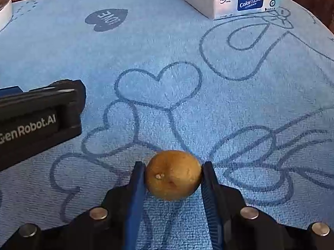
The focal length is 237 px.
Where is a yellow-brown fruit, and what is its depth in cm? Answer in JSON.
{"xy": [173, 174], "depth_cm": 10.8}
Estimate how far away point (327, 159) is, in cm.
14.7
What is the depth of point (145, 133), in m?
0.167
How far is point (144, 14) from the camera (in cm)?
30.7
